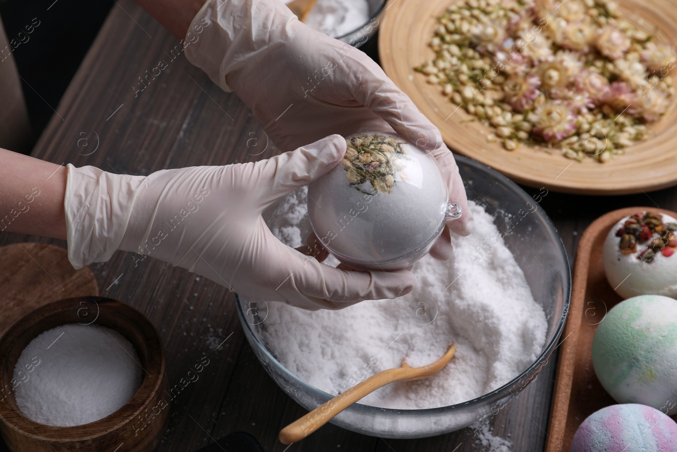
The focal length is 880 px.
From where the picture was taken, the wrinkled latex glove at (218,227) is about 0.49m away.
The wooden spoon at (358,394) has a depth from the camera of 0.49m.
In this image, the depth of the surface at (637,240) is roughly 0.58m.
